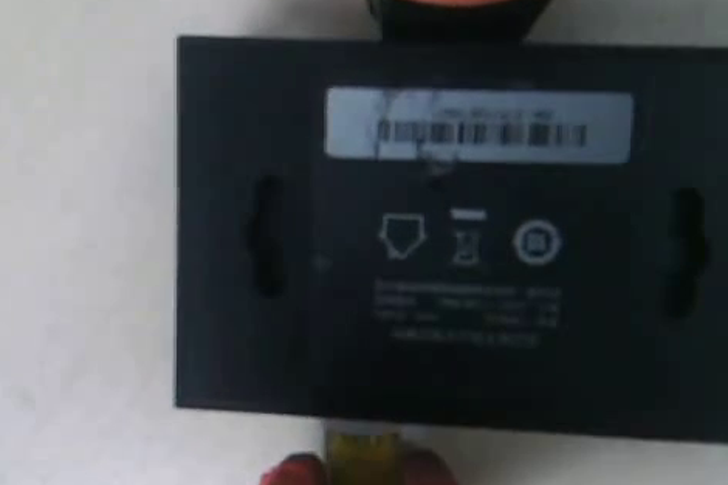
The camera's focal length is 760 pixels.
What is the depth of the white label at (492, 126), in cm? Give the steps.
Actual size ≈ 4.1 cm
Edges: (325, 123), (630, 129)
Size in the image = √((630 - 325)² + (129 - 123)²) = 305 px
Depth = focal length × actual size / size in the image = 760 × 4.1 / 305 = 10.2 cm
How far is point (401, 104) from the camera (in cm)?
10.5
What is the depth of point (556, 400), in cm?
10.7
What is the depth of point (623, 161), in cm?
10.3
